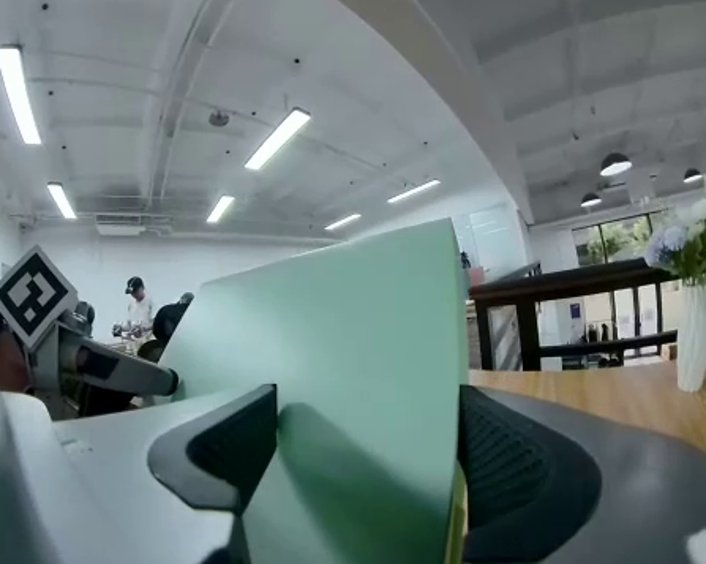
Query: Which of pixel (465, 413) and pixel (217, 161) is at the greater distance from the camera?
Result: pixel (217, 161)
Query: Estimate depth: pixel (264, 141). (Unit: meters) Round it. Leave out the unit.
Result: 2.3
Query: distance from camera to pixel (285, 89), in meters? Round it. Leave out the unit.
Result: 2.5
Query: Would you say pixel (232, 346) sits under 0.1 m away from the camera?
Result: No.
Query: Identify the one closer to the camera: pixel (341, 172) or pixel (305, 462).
Result: pixel (305, 462)
Query: How far is pixel (465, 413) away from pixel (264, 141), in meters? Round it. Leave out the unit.
Result: 2.9
Query: How distant is pixel (305, 462) from pixel (285, 89), in meters? Round it. Leave out the unit.
Result: 3.5
